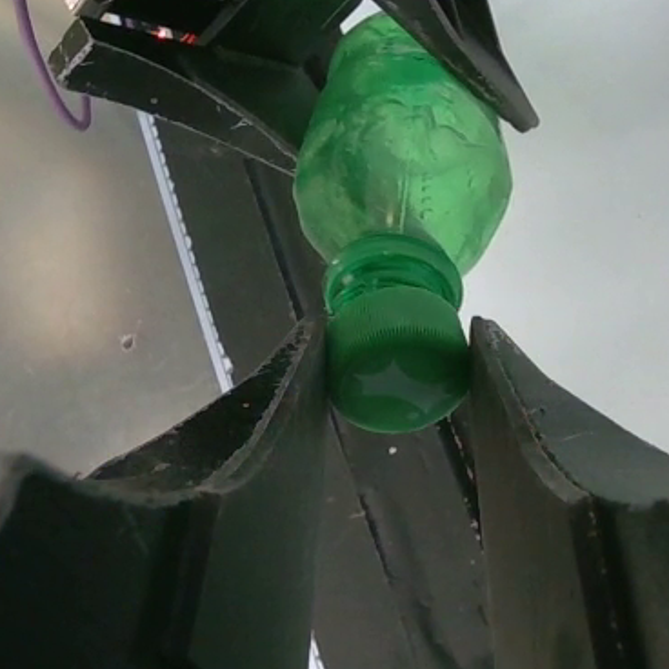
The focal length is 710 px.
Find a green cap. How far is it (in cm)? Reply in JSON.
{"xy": [400, 366], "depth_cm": 13.4}
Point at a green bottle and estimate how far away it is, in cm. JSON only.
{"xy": [404, 171], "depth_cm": 18.3}
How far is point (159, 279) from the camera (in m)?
0.484
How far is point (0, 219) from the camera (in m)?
0.541
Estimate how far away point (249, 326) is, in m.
0.453
